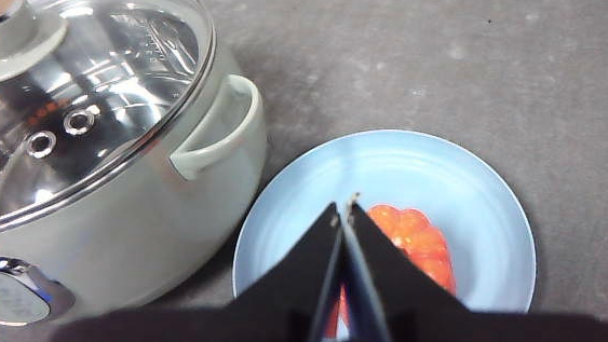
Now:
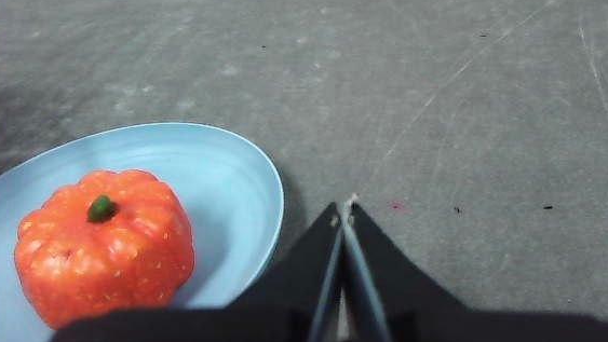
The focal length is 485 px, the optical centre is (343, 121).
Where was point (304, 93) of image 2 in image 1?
[537, 96]
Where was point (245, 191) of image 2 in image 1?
[488, 218]
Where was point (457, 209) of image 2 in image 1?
out of view
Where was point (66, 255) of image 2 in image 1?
hidden
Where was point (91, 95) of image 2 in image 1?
[331, 66]
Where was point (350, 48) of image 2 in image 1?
[589, 36]
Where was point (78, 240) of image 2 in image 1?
hidden
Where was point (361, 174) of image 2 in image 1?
[601, 217]
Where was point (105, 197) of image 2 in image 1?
[400, 250]
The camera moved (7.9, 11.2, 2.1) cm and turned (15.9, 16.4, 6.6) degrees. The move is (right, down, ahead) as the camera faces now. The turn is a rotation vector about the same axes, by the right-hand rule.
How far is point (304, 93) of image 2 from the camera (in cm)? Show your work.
Match in image 1: (537, 96)
Lens distortion: small
Without the rotation = (537, 96) rotated by (-15.9, -16.4, -6.6) degrees = (394, 217)
Parallax in y = 217 - 93 = 124 px
Pixels from centre = 217 - 121 = 96 px
Depth = (focal length * move down - pixels from centre * move ahead) / parallax = (485 * 11.2 - 96 * 2.1) / 124 = (5432 - 201.6) / 124 = 5230.4 / 124 = 42.2 cm
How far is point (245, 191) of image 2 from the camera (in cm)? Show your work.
Match in image 1: (488, 218)
Lens distortion: small
Without the rotation = (488, 218) rotated by (-15.9, -16.4, -6.6) degrees = (370, 351)
Parallax in y = 351 - 191 = 160 px
Pixels from centre = 351 - 121 = 230 px
Depth = (focal length * move down - pixels from centre * move ahead) / parallax = (485 * 11.2 - 230 * 2.1) / 160 = (5432 - 483) / 160 = 4949 / 160 = 30.9 cm
